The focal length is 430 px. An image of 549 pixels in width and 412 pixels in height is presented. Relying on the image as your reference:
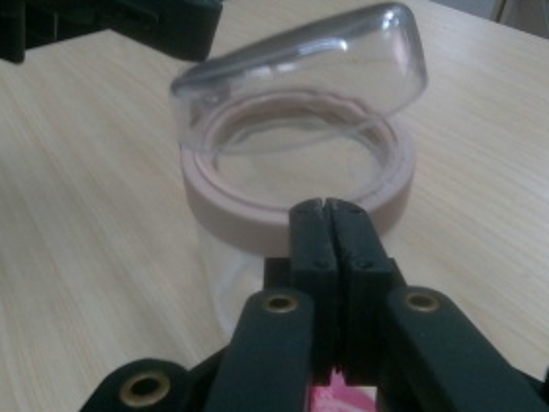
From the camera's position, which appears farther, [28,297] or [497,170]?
[497,170]

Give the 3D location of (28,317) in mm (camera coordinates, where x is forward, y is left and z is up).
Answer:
(203, 117, -53)

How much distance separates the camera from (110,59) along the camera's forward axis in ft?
1.321

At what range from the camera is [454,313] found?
67mm

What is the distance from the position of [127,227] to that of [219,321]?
87 mm

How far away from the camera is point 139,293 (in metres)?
0.212

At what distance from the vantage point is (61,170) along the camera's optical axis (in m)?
0.282

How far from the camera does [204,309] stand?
8.06 inches

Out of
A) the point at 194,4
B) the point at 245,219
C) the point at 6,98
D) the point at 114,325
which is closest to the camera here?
the point at 245,219

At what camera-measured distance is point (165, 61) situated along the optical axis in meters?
0.396

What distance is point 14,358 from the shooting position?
7.42 inches

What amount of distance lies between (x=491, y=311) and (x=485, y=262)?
0.100 ft

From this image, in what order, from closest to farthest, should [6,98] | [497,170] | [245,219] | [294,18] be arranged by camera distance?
[245,219] → [497,170] → [6,98] → [294,18]

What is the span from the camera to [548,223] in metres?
0.241

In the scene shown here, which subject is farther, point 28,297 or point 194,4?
point 28,297

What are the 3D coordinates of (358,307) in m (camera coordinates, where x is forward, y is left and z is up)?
(0.075, -0.015, -0.018)

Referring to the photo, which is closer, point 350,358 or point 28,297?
point 350,358

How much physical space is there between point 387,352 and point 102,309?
17.1cm

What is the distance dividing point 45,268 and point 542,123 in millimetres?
347

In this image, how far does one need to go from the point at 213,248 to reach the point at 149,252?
102 millimetres

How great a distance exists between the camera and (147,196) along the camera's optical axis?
0.862 ft

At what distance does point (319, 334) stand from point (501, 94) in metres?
0.345

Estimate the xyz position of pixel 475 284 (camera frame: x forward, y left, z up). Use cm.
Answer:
(21.2, -10.2, -3.9)
